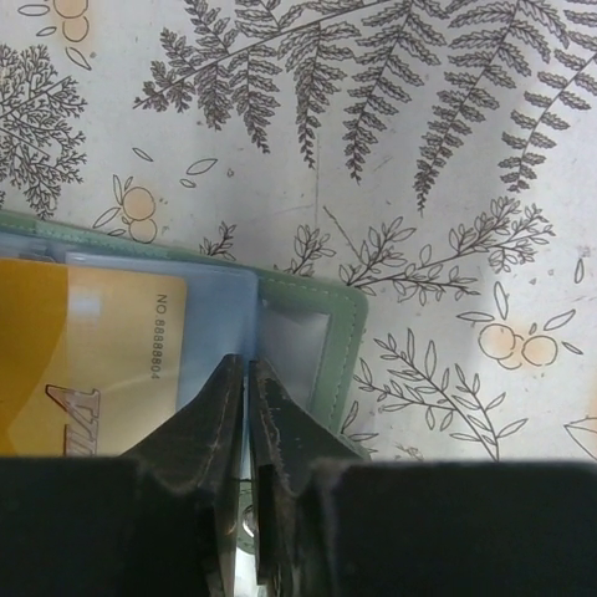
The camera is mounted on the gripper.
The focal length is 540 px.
**Question:** Is the gold credit card leftward or rightward of the gripper?
**Answer:** left

**Question:** Forward gap along the tool axis between gripper tips and the gold credit card in inches?
**Answer:** 0.5 inches

